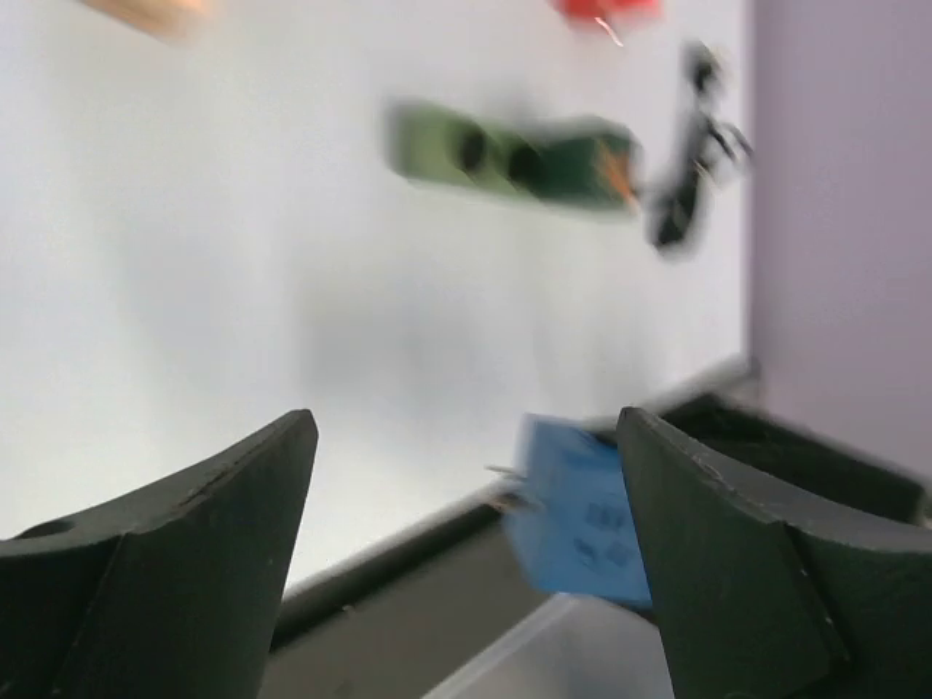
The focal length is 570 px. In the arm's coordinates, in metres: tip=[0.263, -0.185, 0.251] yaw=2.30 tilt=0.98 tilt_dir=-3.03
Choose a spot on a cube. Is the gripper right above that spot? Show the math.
Cube: pixel (586, 510)
Where the gripper would land: (197, 344)
Error right in the picture: about 0.072 m
Error up in the picture: about -0.050 m
Picture right, in the arm's axes = (cos(yaw), sin(yaw)) = (cos(2.30), sin(2.30)) = (-0.666, 0.746)
Picture up, in the arm's axes = (-sin(yaw), cos(yaw)) = (-0.746, -0.666)
Move = error right * picture right + error up * picture up = 0.072 * (-0.666, 0.746) + (-0.050) * (-0.746, -0.666) = (-0.011, 0.087) m
Target = tip + move = (0.263, -0.185) + (-0.011, 0.087) = (0.252, -0.098) m
Distance to move = sqrt((-0.011)^2 + 0.087^2) = 0.088 m
Lined up (within 0.02 m)? 0.088 >= 0.02, so no
